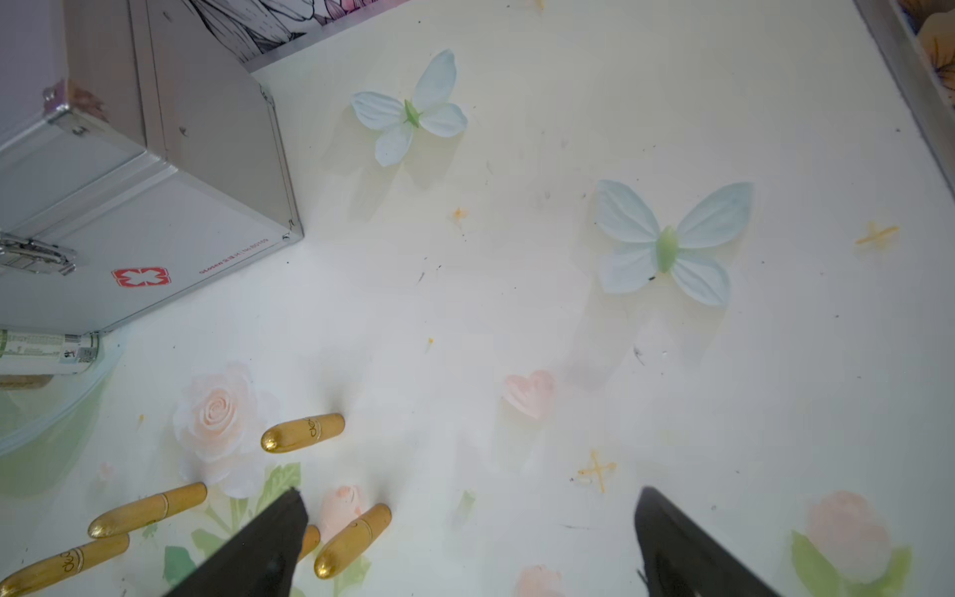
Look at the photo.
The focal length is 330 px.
Input: How far does the hand have to reach forward to get level with the gold lipstick at (x=353, y=540) in inches? Reply in plain English.
Output: Close to 2.6 in.
Input: Give me the side offset to the gold lipstick at (x=353, y=540), measured from the fingertips. In inches, please. Reply in plain English.
Output: 2.9 in left.
